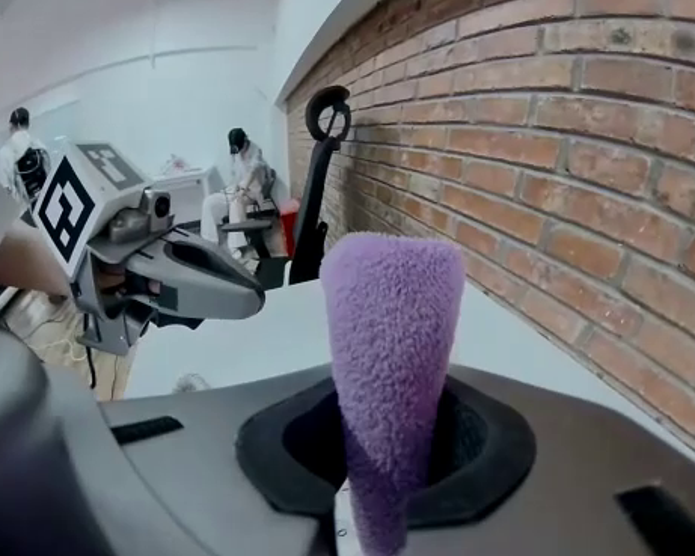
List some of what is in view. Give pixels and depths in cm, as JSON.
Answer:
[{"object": "cloth", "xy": [389, 359], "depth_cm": 6.1}]

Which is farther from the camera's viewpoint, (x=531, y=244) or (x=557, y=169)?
(x=531, y=244)

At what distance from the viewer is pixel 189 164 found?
2342mm

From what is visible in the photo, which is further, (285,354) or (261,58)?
(261,58)

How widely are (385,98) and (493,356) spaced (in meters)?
0.702

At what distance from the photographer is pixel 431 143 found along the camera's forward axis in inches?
16.71

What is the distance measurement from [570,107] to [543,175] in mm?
106

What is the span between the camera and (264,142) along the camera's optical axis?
2496mm

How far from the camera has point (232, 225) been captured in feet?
3.571

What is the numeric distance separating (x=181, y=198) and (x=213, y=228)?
79.4 centimetres

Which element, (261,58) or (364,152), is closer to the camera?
(364,152)

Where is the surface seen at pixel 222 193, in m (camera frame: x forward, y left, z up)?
(2.246, 1.364, 0.854)

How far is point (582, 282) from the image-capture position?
0.216m

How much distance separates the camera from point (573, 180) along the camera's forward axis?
19.2 centimetres

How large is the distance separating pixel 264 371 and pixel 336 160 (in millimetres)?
988

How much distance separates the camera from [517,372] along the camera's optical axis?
0.255m

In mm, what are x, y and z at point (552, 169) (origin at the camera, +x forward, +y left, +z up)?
(215, -283, 146)

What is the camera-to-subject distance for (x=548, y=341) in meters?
0.281
